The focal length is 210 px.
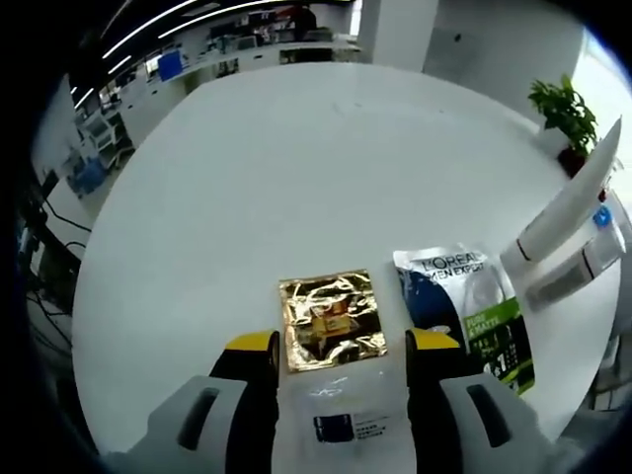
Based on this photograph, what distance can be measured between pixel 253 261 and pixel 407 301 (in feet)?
0.383

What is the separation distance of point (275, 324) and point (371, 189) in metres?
0.148

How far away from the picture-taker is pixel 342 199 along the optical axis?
187 mm

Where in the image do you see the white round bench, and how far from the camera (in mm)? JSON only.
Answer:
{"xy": [295, 168], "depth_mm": 209}

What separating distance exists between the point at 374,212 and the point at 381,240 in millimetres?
29

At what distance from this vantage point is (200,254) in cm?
15.0

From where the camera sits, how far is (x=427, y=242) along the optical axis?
16.8 centimetres

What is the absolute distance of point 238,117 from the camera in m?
0.286

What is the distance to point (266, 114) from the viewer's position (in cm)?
28.9

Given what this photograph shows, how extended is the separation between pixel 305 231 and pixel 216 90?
2.000ft

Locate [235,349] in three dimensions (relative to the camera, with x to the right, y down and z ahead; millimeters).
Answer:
(-48, 50, 81)

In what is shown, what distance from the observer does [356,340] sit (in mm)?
125

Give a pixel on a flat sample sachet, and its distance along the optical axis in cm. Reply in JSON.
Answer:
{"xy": [332, 351], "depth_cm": 12.1}

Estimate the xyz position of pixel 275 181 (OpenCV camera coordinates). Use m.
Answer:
(-0.062, -0.062, 0.197)

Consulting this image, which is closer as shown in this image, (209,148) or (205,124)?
(209,148)

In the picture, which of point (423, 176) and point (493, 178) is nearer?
point (423, 176)

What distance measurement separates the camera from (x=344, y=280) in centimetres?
14.7

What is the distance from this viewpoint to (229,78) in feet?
1.658

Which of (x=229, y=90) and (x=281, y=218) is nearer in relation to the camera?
(x=281, y=218)
